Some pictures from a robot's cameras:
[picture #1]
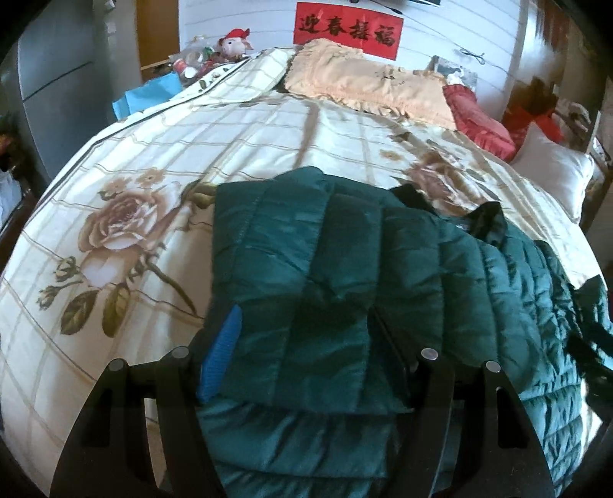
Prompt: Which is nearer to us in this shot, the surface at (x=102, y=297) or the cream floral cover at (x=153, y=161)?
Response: The surface at (x=102, y=297)

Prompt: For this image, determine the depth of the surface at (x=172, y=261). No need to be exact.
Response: Roughly 202 mm

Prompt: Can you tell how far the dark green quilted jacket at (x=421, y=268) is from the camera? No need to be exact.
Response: Roughly 149 mm

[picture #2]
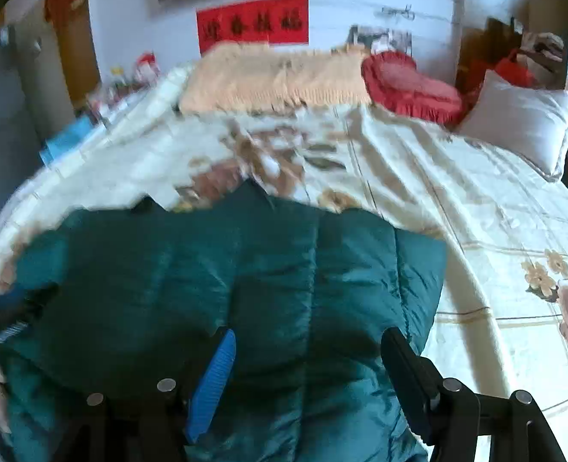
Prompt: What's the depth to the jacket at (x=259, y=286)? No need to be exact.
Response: Roughly 146 mm

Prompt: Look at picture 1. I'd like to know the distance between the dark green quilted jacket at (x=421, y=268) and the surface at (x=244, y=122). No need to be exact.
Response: Roughly 439 mm

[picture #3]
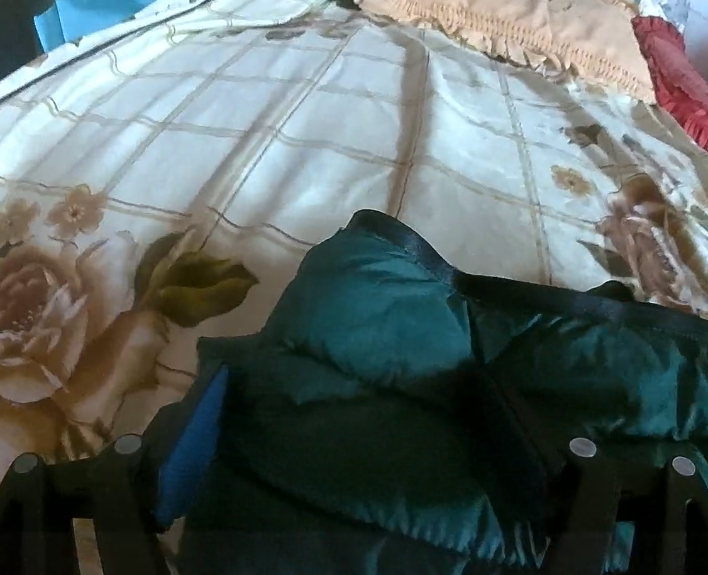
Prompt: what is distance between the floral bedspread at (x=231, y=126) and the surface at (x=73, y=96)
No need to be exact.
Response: Roughly 205 mm

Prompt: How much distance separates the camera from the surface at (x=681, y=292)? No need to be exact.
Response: Roughly 232 mm

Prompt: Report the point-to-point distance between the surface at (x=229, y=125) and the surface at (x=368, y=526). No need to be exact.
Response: Roughly 298 mm

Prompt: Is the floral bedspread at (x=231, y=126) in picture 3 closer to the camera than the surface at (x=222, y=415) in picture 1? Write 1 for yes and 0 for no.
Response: 0

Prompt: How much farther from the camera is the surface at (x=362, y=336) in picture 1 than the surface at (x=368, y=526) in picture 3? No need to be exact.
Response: 37 mm

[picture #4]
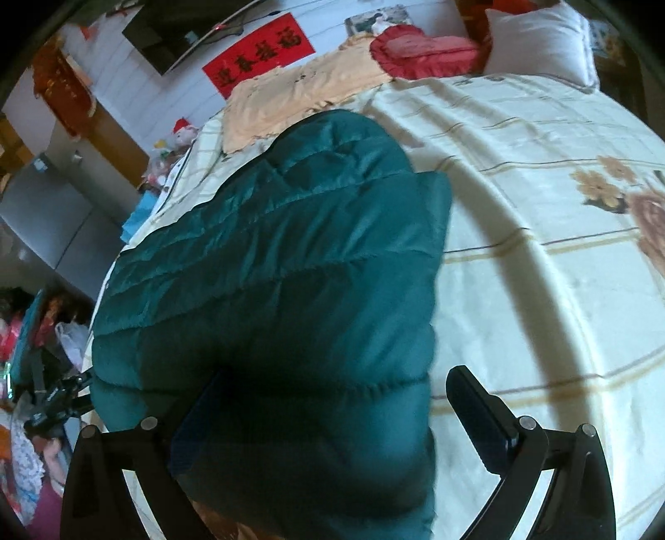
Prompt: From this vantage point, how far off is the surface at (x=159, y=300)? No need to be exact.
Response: Roughly 138 mm

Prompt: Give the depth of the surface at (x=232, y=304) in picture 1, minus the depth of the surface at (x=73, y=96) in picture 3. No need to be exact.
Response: -183 mm

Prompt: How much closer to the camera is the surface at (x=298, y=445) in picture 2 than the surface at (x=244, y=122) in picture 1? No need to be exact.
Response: 335 mm

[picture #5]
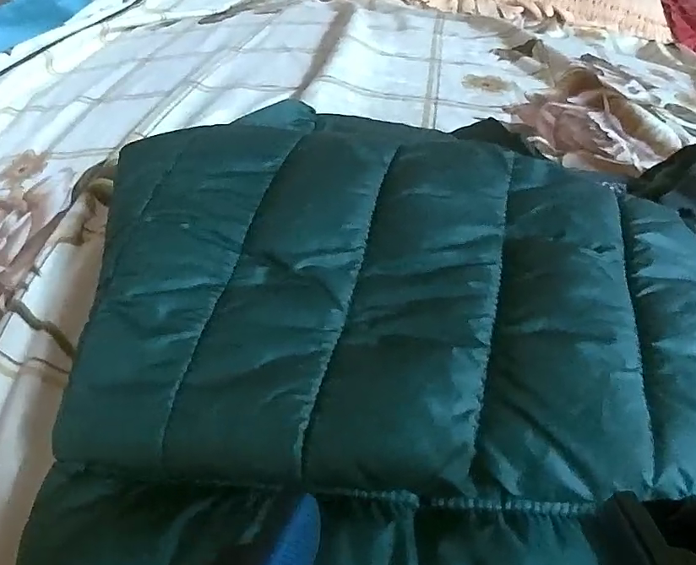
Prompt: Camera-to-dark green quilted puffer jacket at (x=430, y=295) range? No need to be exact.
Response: Roughly 169 mm

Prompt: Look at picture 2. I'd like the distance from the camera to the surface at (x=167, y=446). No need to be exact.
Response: Roughly 43 mm

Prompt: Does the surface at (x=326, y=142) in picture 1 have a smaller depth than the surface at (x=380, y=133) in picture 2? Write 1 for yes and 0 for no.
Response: 1

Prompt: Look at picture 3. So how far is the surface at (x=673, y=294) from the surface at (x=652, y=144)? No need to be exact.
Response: Roughly 287 mm

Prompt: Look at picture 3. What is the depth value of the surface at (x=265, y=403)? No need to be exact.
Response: Roughly 109 mm

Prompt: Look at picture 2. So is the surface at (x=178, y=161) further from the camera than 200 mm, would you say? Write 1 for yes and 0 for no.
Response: 1

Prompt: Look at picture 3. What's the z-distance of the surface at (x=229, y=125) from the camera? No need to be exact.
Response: Roughly 286 mm

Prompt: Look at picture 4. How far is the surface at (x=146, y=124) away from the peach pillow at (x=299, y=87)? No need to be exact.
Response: Roughly 1014 mm

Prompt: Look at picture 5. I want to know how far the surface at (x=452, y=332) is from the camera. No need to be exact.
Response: Roughly 158 mm

